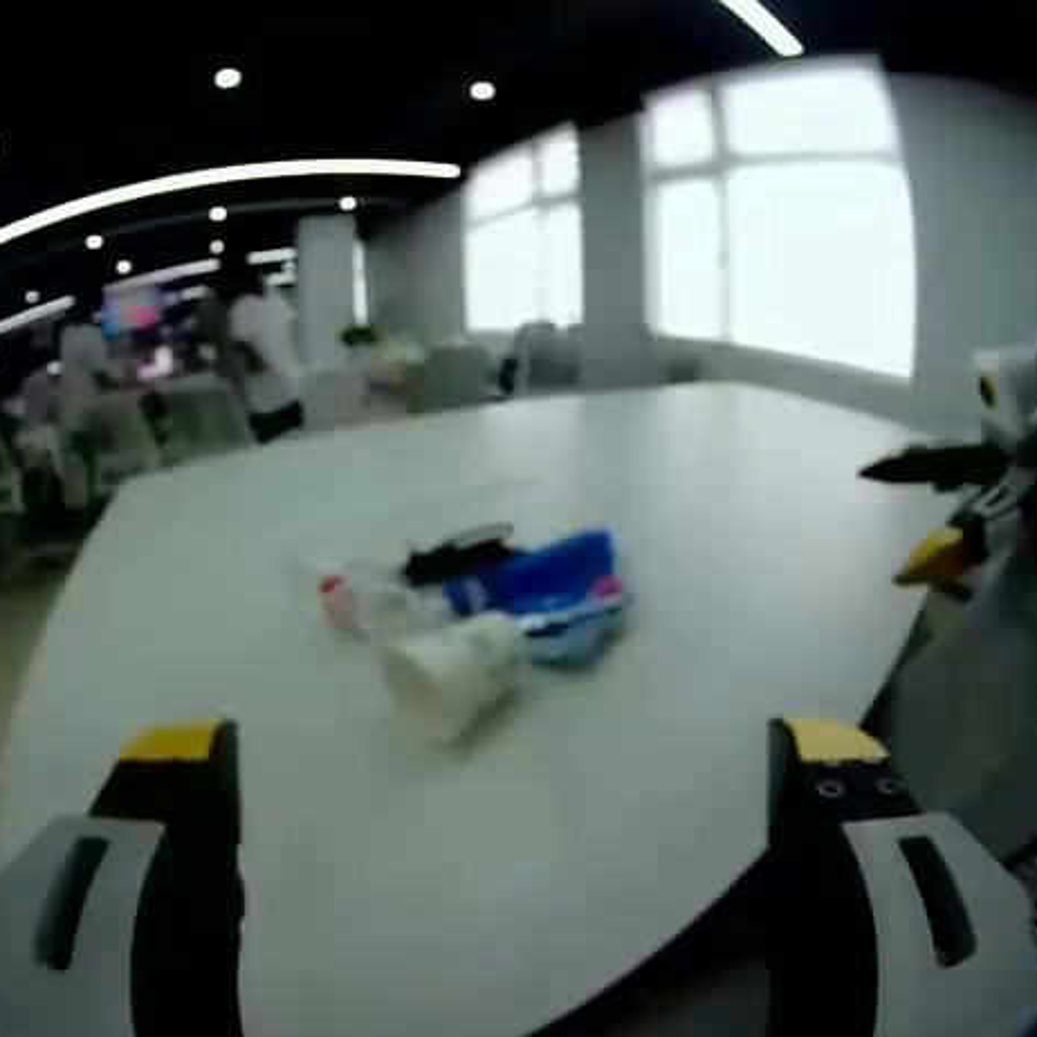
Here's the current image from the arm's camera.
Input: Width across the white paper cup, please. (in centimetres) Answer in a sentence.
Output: The white paper cup has a width of 6.2 cm.
